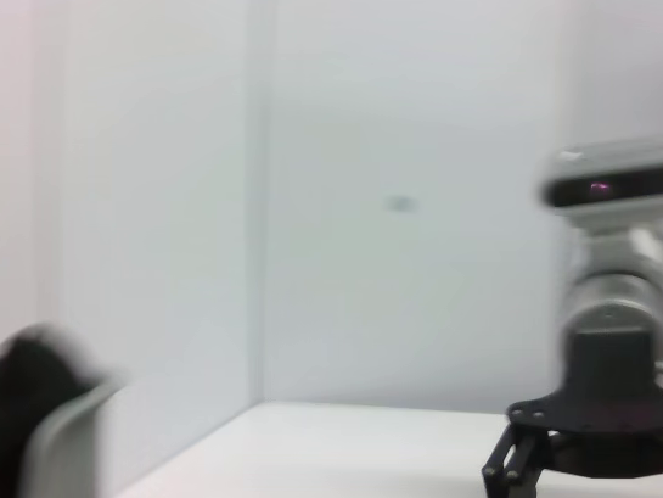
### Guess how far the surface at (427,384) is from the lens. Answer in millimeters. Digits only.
950

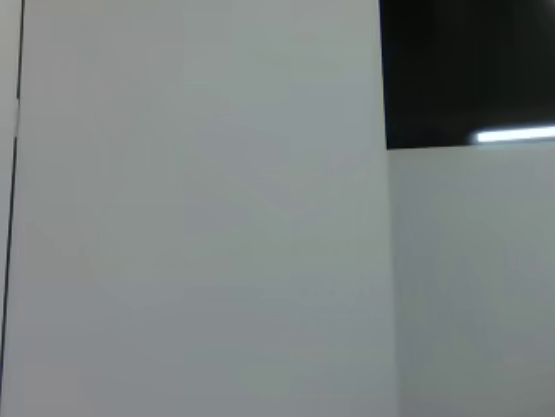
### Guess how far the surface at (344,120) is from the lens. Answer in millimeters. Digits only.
1066

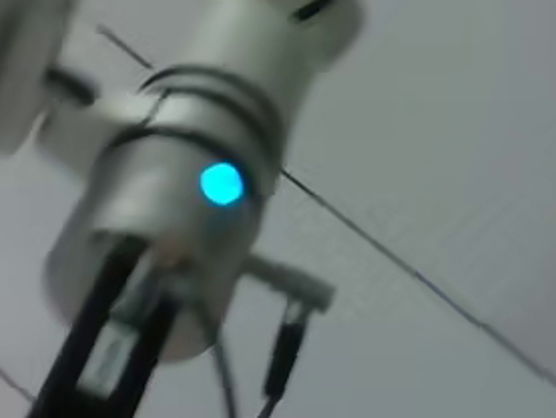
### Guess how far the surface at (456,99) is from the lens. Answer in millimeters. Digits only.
940

